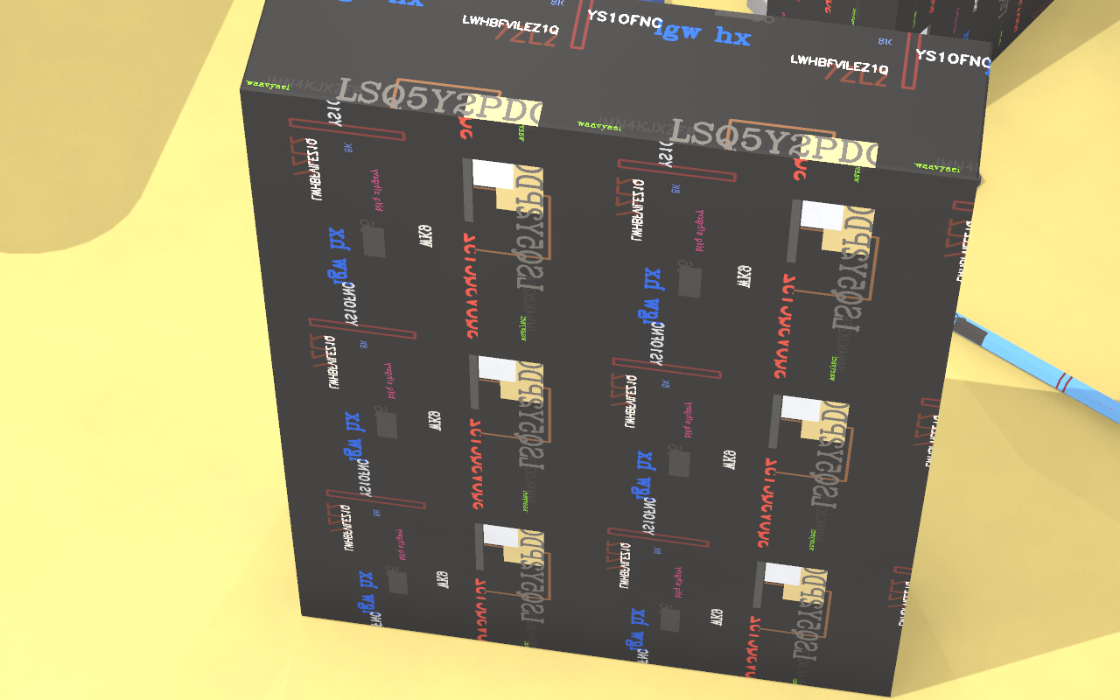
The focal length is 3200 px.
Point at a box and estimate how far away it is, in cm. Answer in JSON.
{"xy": [612, 320], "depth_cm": 98.5}
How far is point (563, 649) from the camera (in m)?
1.147
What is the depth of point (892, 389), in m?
0.991
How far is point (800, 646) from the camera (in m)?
1.120
